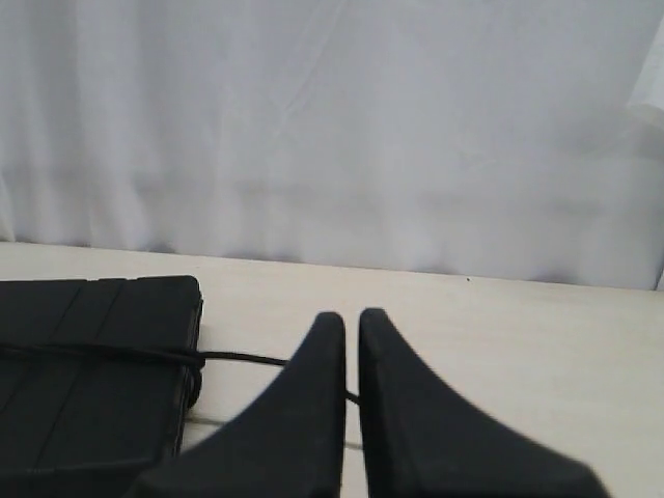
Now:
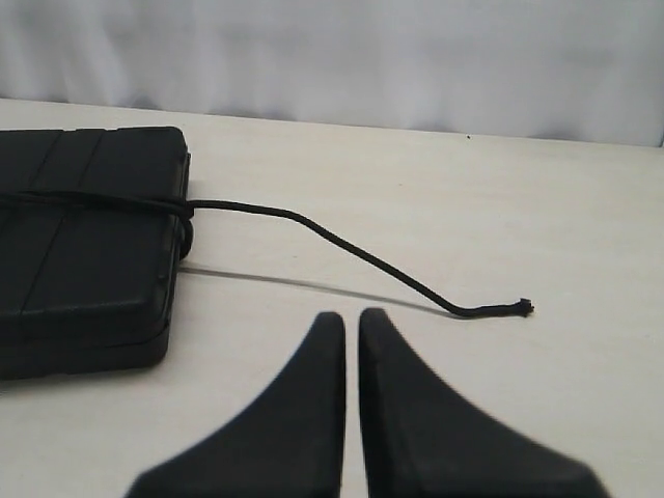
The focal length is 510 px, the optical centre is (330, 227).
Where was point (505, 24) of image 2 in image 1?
[495, 179]
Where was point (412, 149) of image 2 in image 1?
[415, 292]
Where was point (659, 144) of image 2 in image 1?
[654, 287]
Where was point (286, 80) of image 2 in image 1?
[295, 226]
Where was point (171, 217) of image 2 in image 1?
[183, 368]
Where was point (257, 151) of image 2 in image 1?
[266, 294]
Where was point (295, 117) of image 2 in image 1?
[302, 260]
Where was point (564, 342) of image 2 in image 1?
out of view
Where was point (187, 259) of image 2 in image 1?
[194, 409]
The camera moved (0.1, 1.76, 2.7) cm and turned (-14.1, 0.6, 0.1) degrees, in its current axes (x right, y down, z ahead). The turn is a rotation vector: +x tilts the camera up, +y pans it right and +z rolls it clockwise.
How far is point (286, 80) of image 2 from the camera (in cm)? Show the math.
In image 1: (295, 226)
Lens distortion: small
Corrected for the turn = (295, 226) rotated by (14.1, -0.6, -0.1) degrees = (288, 98)
Parallax in y = 98 − 80 = 18 px
Pixels from centre = 98 − 227 = -129 px
Depth = (focal length × move down − pixels from centre × move ahead) ÷ parallax = (510 × 1.76 − (-129) × 2.7) ÷ 18 = (897.6 − (-348.3)) ÷ 18 = 1245.9 ÷ 18 = 69.2 cm
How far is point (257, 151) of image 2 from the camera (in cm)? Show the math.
In image 1: (266, 294)
Lens distortion: small
Corrected for the turn = (266, 294) rotated by (14.1, -0.6, -0.1) degrees = (261, 168)
Parallax in y = 168 − 151 = 17 px
Pixels from centre = 168 − 227 = -59 px
Depth = (focal length × move down − pixels from centre × move ahead) ÷ parallax = (510 × 1.76 − (-59) × 2.7) ÷ 17 = (897.6 − (-159.3)) ÷ 17 = 1056.9 ÷ 17 = 62.2 cm
